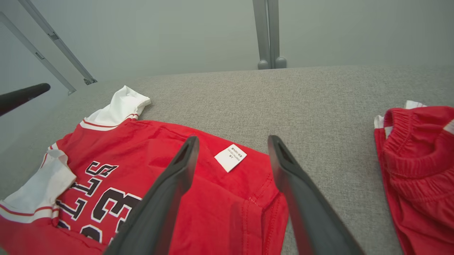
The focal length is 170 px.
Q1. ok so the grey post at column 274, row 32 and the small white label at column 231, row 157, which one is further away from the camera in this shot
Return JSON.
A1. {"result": "grey post"}

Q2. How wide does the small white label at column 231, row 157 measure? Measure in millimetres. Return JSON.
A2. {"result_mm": 29}

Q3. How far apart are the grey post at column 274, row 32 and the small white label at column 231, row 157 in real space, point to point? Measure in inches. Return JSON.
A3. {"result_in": 19}

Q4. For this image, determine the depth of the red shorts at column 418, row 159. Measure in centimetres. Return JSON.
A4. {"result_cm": 13}

